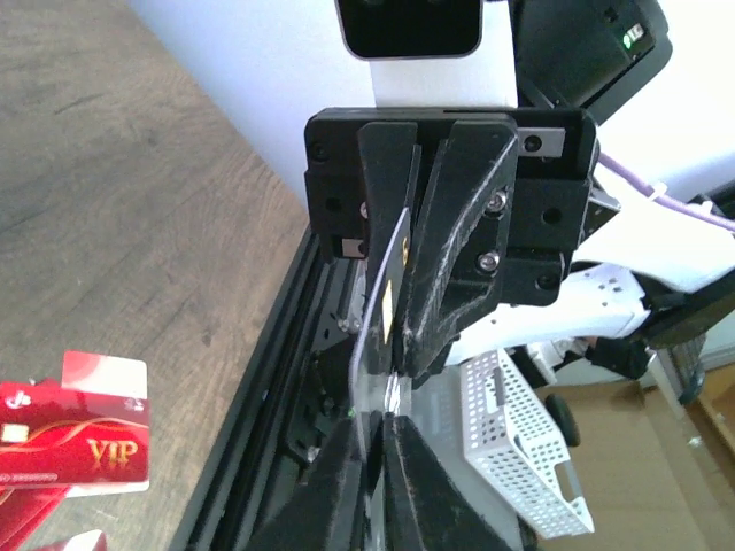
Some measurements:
The image puts pixel (x=403, y=481) at a depth of 2.6in.
Comparing pixel (x=60, y=374) with pixel (x=682, y=307), the object at greater depth is pixel (x=682, y=307).
By my estimate, pixel (x=13, y=386) is 9.6in from the camera.
The z-distance from the camera to pixel (x=660, y=331) is 16.2in.
In this image, the depth of pixel (x=47, y=433) is roughly 9.7in.
From the lens, pixel (x=173, y=474) is about 11.7in away.
distance from pixel (x=47, y=433) to pixel (x=173, y=474) is roughly 3.3in
